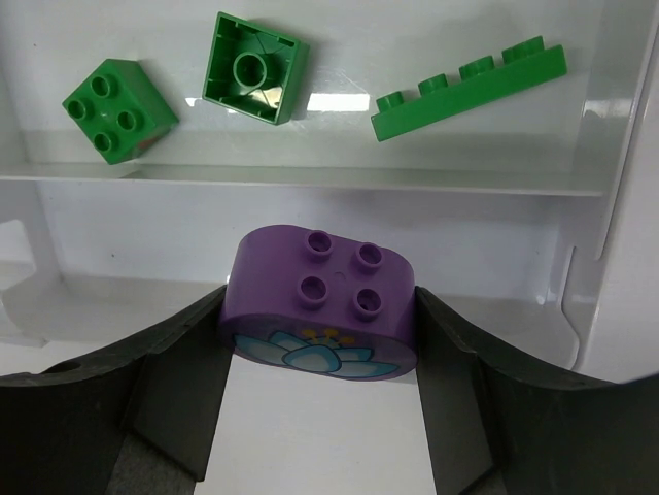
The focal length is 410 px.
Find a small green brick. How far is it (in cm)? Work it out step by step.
Position in the image: (117, 107)
Opposite edges: (86, 135), (151, 84)
Apparent size = sqrt((151 - 86)^2 + (135 - 84)^2) = 83 px
Physical size: about 3.6 cm
Distance from the camera = focal length * physical size / apparent size = 410 * 3.6 / 83 = 17.8 cm
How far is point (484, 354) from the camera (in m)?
0.084
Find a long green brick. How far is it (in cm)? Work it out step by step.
Position in the image: (529, 66)
Opposite edges: (372, 123), (563, 51)
Apparent size = sqrt((563 - 372)^2 + (123 - 51)^2) = 204 px
Physical size: about 6.4 cm
Distance from the camera = focal length * physical size / apparent size = 410 * 6.4 / 204 = 12.9 cm
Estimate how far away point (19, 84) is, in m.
0.189
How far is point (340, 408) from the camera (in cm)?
23.4
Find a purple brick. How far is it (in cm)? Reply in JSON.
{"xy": [319, 303], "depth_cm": 10.9}
